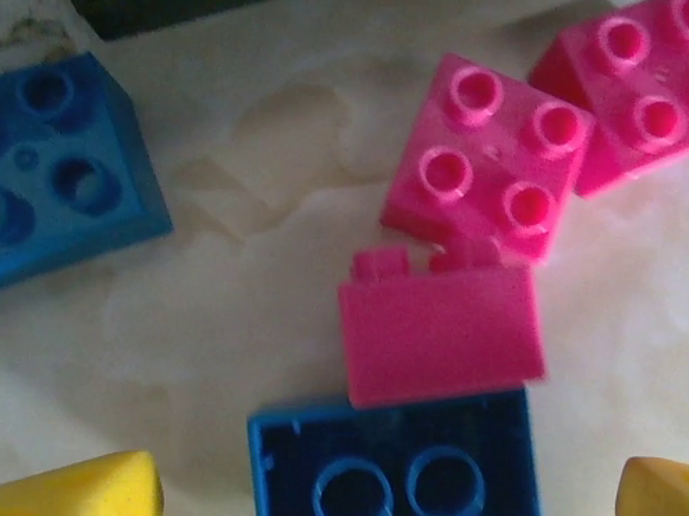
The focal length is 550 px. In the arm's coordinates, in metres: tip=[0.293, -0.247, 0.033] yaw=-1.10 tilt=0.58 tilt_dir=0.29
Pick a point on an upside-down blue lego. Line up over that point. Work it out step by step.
Upside-down blue lego: pixel (401, 502)
Where the gripper would land: (389, 483)
Error right in the image ≈ 0.003 m
Error up in the image ≈ -0.004 m
Image right, in the arm's axes = (cos(yaw), sin(yaw)) = (cos(-1.10), sin(-1.10)) = (0.454, -0.891)
Image up, in the arm's axes = (-sin(yaw), cos(yaw)) = (0.891, 0.454)
Move = error right × image right + error up × image up = 0.003 × (0.454, -0.891) + (-0.004) × (0.891, 0.454) = (-0.002, -0.004) m
New position = tip + move = (0.293, -0.247) + (-0.002, -0.004) = (0.291, -0.251) m
Length of the move = √((-0.002)² + (-0.004)²) = 0.004 m
Lined up before the move (within 0.02 m)? 0.004 < 0.02, so yes
